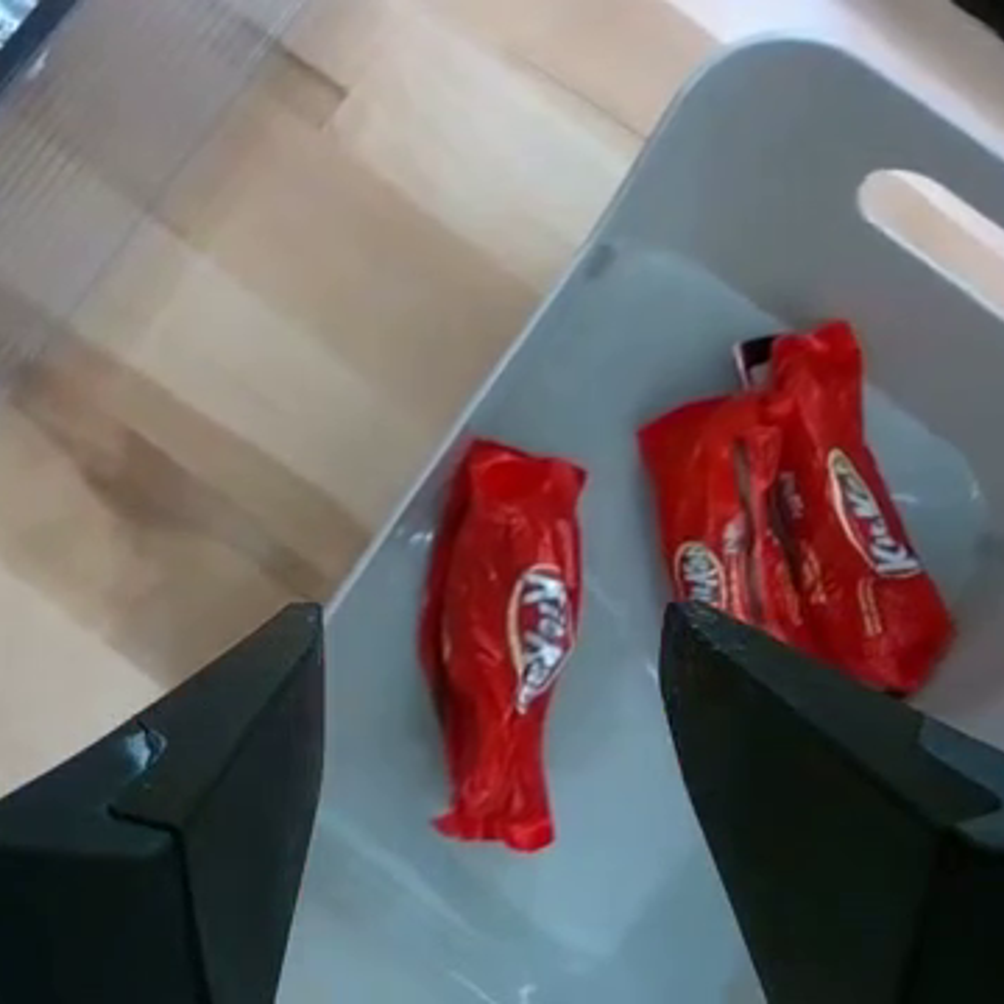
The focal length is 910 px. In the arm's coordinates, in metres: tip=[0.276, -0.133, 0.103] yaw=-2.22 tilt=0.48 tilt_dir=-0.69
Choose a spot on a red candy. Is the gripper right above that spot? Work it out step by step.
Red candy: at (503, 575)
Going straight down, the gripper lands at: (478, 633)
Offset right in the picture ~ 0.005 m
Offset up in the picture ~ 0.013 m
Picture right, in the arm's axes = (cos(yaw), sin(yaw)) = (cos(-2.22), sin(-2.22)) = (-0.605, -0.797)
Picture up, in the arm's axes = (-sin(yaw), cos(yaw)) = (0.797, -0.605)
Move = offset right * picture right + offset up * picture up = 0.005 * (-0.605, -0.797) + 0.013 * (0.797, -0.605) = (0.007, -0.012) m
Goal = tip + move = (0.276, -0.133) + (0.007, -0.012) = (0.283, -0.145) m
Distance to move = sqrt(0.007**2 + (-0.012)**2) = 0.014 m
Lined up (within 0.02 m)? 0.014 < 0.02, so yes
